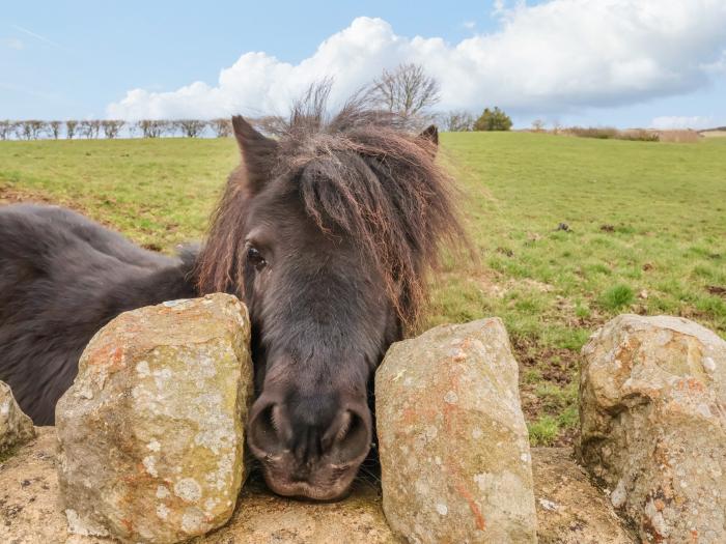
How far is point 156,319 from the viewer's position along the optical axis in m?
2.09

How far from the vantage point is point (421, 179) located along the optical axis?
297 centimetres

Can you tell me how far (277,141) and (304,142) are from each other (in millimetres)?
280

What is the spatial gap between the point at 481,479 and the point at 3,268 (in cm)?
407

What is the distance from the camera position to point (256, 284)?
2715 millimetres

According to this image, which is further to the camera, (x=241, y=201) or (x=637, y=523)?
(x=241, y=201)

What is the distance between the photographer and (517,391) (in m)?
2.13

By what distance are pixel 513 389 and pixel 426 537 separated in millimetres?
648

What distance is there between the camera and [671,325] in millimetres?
2260

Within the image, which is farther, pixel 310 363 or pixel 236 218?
pixel 236 218

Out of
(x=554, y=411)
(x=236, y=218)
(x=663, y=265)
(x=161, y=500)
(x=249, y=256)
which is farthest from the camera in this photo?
(x=663, y=265)

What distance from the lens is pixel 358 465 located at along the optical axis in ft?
6.22

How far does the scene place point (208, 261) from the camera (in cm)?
351

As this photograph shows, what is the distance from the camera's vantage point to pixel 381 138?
3.05 meters

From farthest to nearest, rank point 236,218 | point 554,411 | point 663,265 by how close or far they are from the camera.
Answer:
point 663,265
point 554,411
point 236,218

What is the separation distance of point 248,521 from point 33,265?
10.9ft

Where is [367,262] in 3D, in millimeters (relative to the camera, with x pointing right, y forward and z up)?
(22, 2525, 45)

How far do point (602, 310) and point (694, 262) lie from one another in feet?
14.3

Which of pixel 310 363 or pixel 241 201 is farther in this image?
pixel 241 201

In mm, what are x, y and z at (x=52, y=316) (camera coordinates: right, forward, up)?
(-2266, 3852, -325)

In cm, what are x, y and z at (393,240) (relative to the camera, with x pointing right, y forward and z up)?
(15, 267, 16)

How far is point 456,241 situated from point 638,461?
1623mm

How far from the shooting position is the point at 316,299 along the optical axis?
89.3 inches
